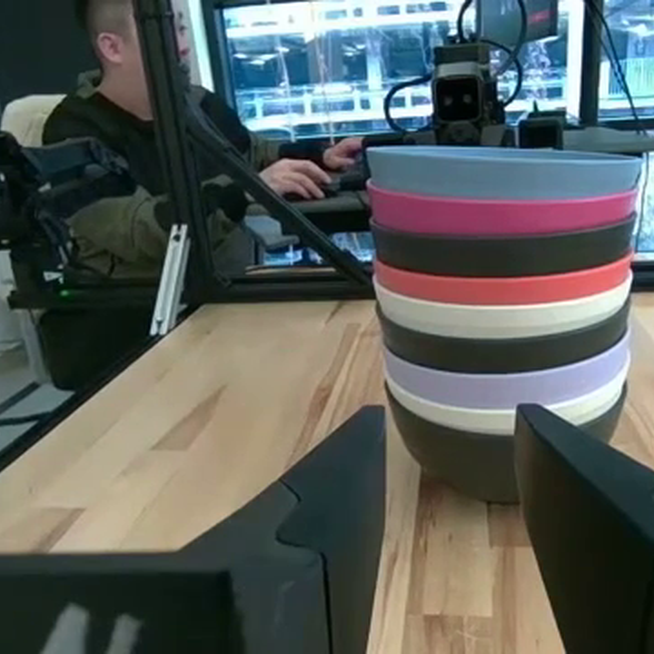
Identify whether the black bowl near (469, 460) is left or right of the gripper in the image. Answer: It's right for the black bowl near (469, 460).
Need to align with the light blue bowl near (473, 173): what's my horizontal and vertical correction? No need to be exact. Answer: Go 22 mm to the right and 27 mm up.
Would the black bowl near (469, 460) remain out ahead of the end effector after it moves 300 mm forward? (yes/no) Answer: No.
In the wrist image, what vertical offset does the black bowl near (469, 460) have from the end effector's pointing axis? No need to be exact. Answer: That's 130 mm down, gripper frame.
